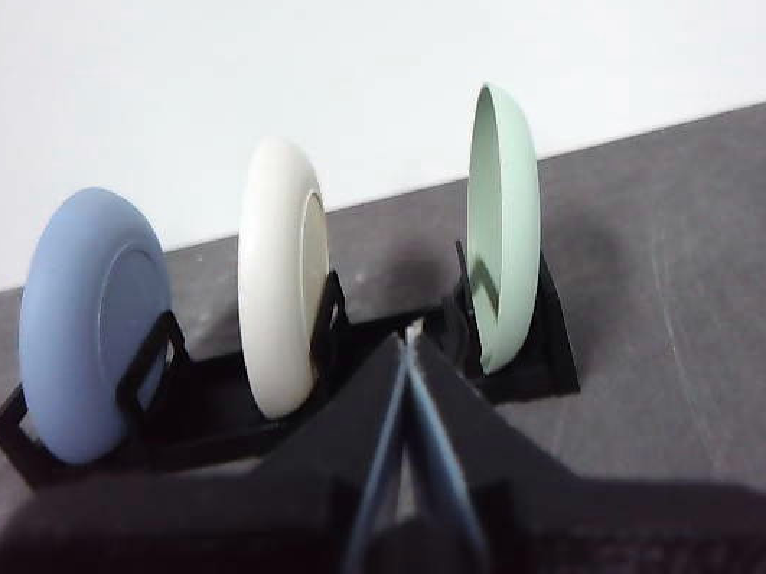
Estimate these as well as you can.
Lateral offset direction of the blue plate at pixel (x=98, y=284) relative to the TCP: left or right? Return JSON.
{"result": "left"}

How far does the hand need to go straight ahead to be even with the blue plate at pixel (x=98, y=284) in mm? Return JSON.
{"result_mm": 272}

